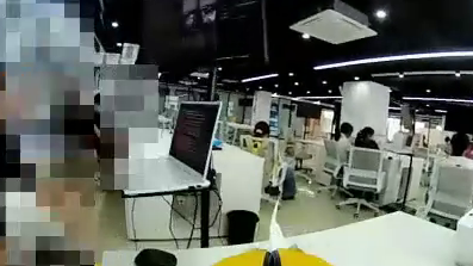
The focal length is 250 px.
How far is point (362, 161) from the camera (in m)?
3.049
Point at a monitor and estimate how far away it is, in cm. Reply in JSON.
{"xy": [199, 116], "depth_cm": 82.0}
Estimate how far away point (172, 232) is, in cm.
194.4
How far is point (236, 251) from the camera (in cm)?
62.4
